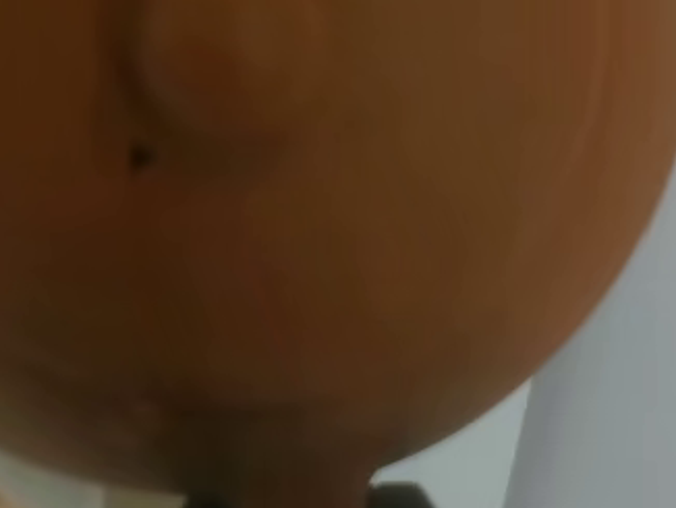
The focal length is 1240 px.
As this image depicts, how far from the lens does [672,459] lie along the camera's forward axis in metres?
0.429

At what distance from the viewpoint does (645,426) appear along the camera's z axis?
17.04 inches

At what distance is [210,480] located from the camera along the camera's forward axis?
4.61 inches

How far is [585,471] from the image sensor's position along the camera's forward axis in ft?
1.474

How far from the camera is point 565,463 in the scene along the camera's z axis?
1.487 feet

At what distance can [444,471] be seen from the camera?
1.259 feet

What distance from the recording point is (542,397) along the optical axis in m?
0.444

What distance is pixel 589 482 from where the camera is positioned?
0.449 m
